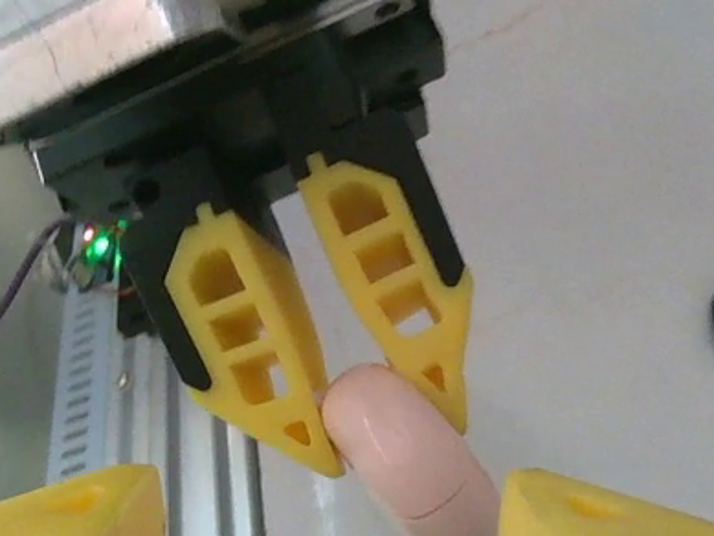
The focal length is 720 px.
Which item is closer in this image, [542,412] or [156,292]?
[156,292]

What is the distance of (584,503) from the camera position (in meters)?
0.081

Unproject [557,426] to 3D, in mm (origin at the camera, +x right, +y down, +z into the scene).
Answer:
(88, 70, 327)

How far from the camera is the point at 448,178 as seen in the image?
0.426m

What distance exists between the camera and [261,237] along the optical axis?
0.177m

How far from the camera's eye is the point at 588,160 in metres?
0.398

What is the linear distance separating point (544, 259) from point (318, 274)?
128mm

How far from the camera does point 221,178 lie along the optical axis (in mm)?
152

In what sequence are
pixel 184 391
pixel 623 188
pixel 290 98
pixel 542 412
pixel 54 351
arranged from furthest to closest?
pixel 54 351 > pixel 184 391 > pixel 623 188 > pixel 542 412 > pixel 290 98

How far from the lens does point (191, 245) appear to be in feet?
0.487

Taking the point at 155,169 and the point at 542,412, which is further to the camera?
the point at 542,412

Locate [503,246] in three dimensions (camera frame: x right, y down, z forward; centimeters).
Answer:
(7.8, -1.2, 38.7)

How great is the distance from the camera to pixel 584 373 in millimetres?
335

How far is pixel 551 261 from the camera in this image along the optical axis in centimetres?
37.2

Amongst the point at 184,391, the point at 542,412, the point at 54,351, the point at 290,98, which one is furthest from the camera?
the point at 54,351

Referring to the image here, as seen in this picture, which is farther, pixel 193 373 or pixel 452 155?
pixel 452 155

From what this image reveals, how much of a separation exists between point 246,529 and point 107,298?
0.646 feet

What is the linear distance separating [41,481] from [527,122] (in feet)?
1.160

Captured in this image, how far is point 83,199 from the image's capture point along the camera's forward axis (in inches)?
6.09

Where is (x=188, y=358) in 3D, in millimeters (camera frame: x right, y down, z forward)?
(-36, 19, 152)

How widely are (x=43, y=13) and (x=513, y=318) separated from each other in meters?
0.305

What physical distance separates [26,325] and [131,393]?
0.121m

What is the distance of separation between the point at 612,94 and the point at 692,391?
0.183 m
